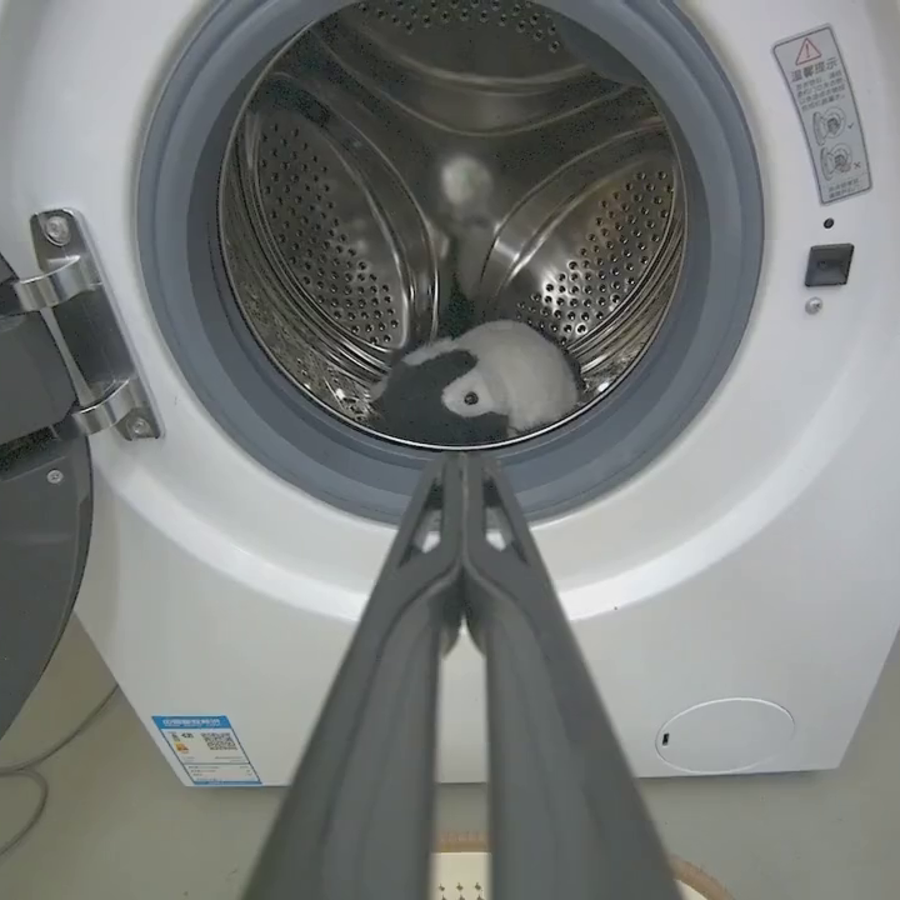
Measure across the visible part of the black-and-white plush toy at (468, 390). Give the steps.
Real span ≈ 15.7 cm
Endpoints: (374, 423), (565, 357)
Span in pixels = √((565 - 374)² + (423 - 357)²) = 202 px
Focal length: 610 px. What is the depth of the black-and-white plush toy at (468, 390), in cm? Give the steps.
Depth = focal length · real span / span in pixels = 610 · 15.7 / 202 = 47.4 cm
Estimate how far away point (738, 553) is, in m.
0.400
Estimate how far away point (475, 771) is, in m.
0.549
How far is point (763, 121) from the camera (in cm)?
29.2
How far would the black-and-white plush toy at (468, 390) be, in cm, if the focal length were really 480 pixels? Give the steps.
Depth = focal length · real span / span in pixels = 480 · 15.7 / 202 = 37.3 cm
